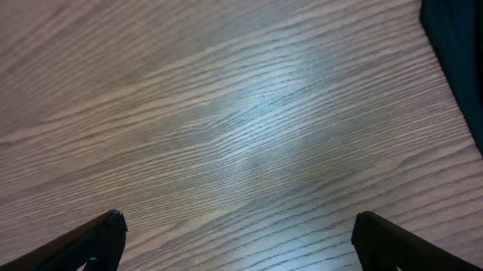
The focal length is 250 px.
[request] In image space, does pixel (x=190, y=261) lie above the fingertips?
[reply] no
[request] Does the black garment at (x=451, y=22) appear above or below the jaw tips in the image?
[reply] above
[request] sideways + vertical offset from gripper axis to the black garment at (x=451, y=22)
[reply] right by 179mm, then up by 73mm
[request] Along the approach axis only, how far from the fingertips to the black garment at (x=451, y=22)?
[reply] 156mm
